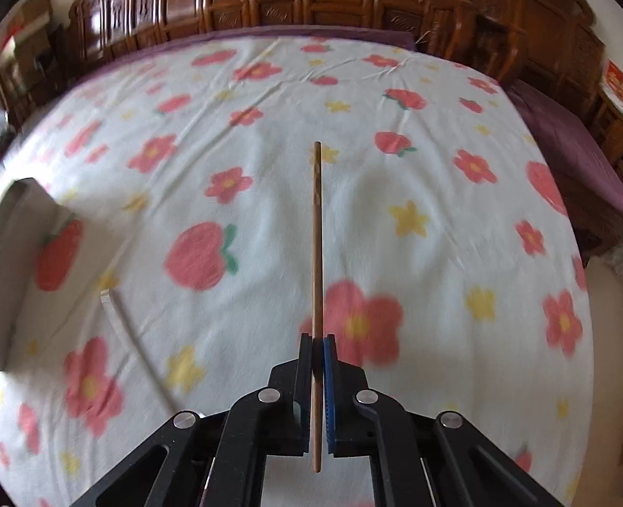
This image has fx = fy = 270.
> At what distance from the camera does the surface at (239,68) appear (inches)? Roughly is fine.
12 inches.
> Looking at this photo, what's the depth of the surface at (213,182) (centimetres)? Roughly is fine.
20 centimetres, roughly.
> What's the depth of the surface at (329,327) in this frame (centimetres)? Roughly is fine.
It's 14 centimetres away.
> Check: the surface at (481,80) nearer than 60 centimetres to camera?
Yes
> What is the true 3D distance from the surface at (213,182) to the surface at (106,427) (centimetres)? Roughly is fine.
19 centimetres
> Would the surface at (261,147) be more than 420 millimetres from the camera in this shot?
No
